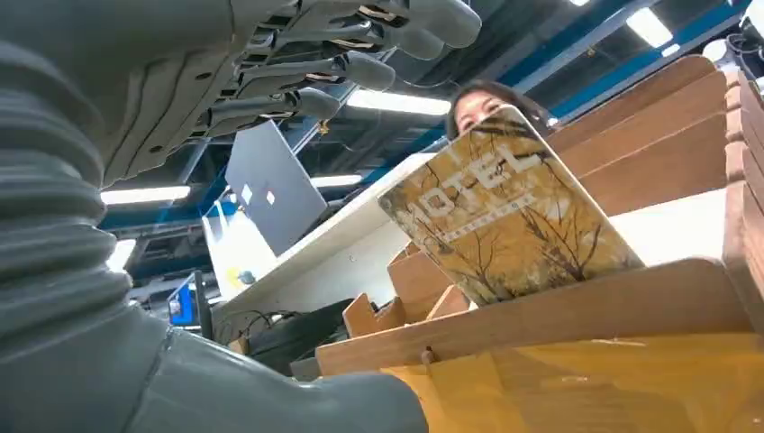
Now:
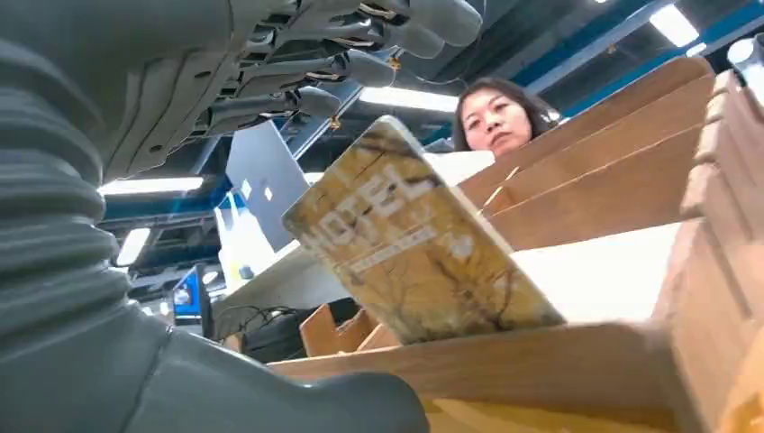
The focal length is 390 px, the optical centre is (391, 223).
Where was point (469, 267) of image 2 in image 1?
[561, 226]
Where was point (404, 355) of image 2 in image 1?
[481, 315]
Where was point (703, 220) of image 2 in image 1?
[745, 182]
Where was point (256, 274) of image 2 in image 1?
[257, 279]
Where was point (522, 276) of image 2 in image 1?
[610, 229]
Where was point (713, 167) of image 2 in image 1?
[743, 143]
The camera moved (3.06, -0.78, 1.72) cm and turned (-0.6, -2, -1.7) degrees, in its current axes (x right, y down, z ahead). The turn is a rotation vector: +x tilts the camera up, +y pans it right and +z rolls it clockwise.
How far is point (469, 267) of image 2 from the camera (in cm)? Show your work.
Match in image 1: (561, 226)
Lens distortion: small
Corrected for the turn = (561, 226) rotated by (0.6, 2, 1.7) degrees = (577, 227)
Parallax in x = 577 − 469 = 108 px
Pixels from centre = 577 − 391 = 186 px
Depth = (focal length × move right − pixels from centre × move ahead) ÷ parallax = (390 × 3.06 − 186 × 1.72) ÷ 108 = (1193.4 − 319.92) ÷ 108 = 873.48 ÷ 108 = 8.1 cm
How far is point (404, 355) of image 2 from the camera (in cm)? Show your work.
Match in image 1: (481, 315)
Lens distortion: small
Corrected for the turn = (481, 315) rotated by (0.6, 2, 1.7) degrees = (492, 314)
Parallax in x = 492 − 404 = 88 px
Pixels from centre = 492 − 391 = 101 px
Depth = (focal length × move right − pixels from centre × move ahead) ÷ parallax = (390 × 3.06 − 101 × 1.72) ÷ 88 = (1193.4 − 173.72) ÷ 88 = 1019.68 ÷ 88 = 11.6 cm
